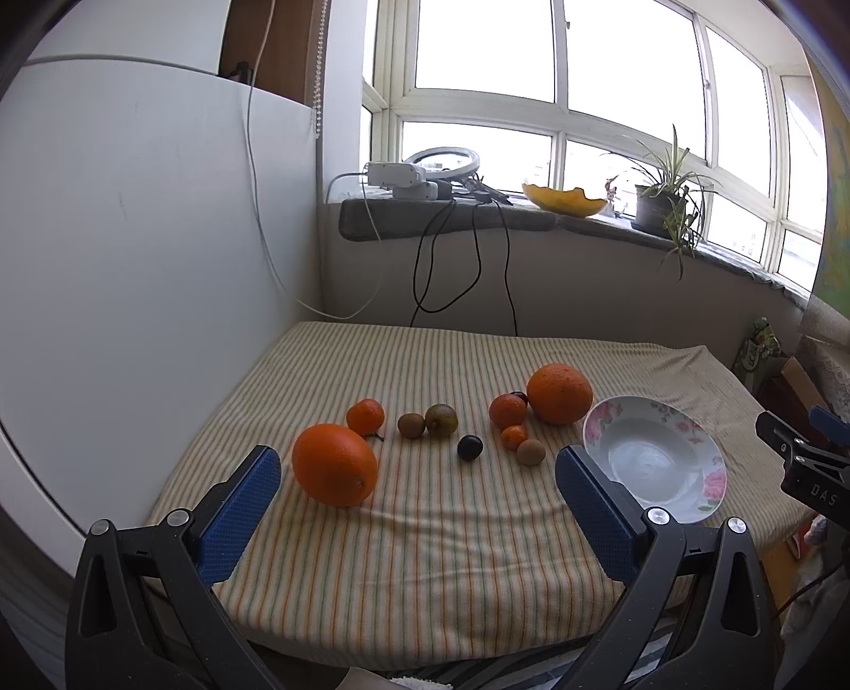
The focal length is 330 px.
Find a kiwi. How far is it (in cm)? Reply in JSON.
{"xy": [441, 420], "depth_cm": 31.6}
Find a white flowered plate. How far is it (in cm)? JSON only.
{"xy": [647, 446], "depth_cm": 28.8}
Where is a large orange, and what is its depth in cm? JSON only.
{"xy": [334, 465], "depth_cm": 22.1}
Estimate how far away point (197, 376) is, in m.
0.30
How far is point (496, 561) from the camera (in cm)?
20.1
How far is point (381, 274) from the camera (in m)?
0.64
